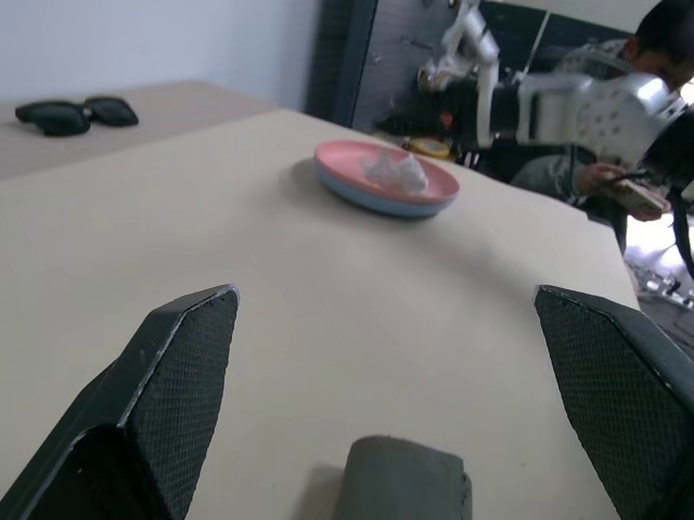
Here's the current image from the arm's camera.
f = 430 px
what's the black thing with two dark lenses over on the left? a pair of sunglasses
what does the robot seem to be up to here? it looks like the gripper is lining up to grab the dark grey object in front of it.
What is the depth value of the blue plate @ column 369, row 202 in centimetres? 47.1
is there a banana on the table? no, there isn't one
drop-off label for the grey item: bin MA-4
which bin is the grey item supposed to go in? it should go in bin MA-4.
